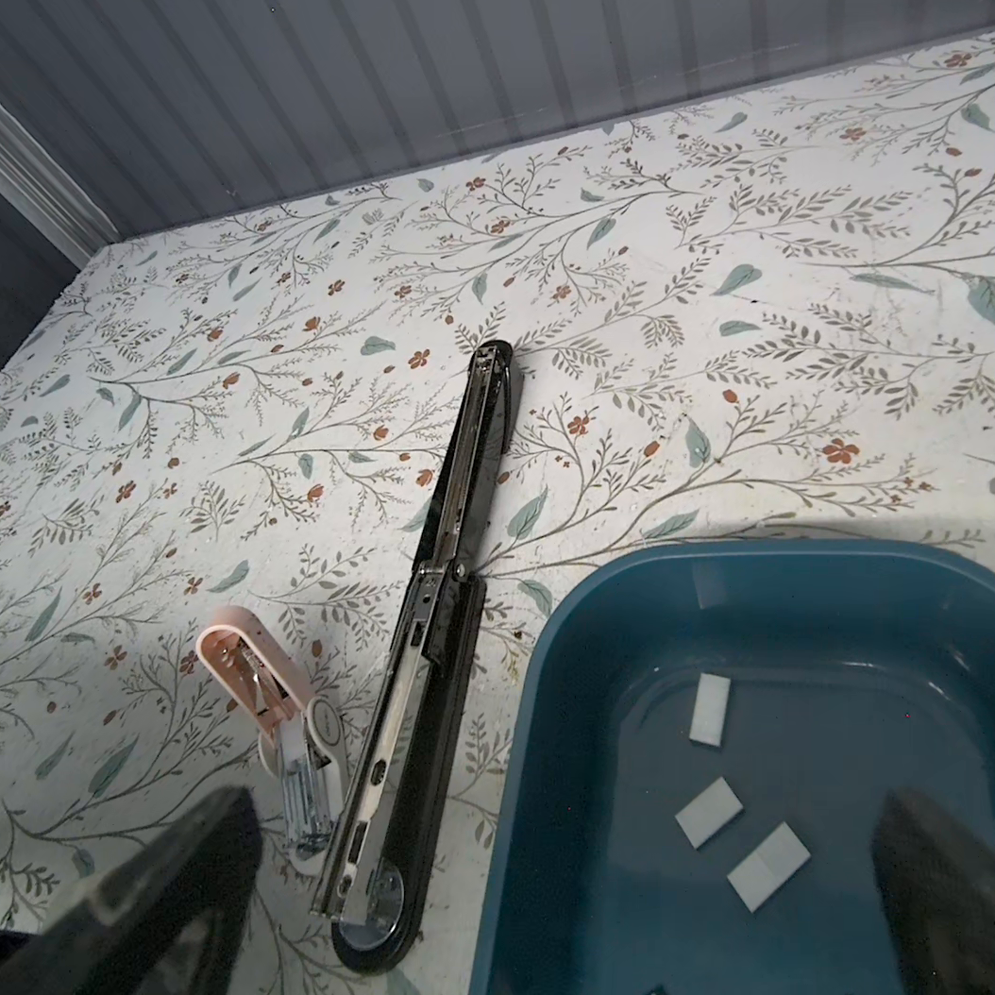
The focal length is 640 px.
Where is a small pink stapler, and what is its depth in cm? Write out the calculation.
Position in the image: (245, 658)
Edge pixels: (258, 746), (336, 710)
Apparent size = √((336 - 258)² + (746 - 710)²) = 86 px
Physical size ≈ 3.8 cm
Distance = focal length × physical size / apparent size = 640 × 3.8 / 86 = 28.3 cm
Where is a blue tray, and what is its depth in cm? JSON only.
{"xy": [906, 674], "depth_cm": 23.5}
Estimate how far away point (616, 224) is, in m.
0.459
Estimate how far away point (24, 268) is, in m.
0.720
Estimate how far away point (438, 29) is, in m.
0.547
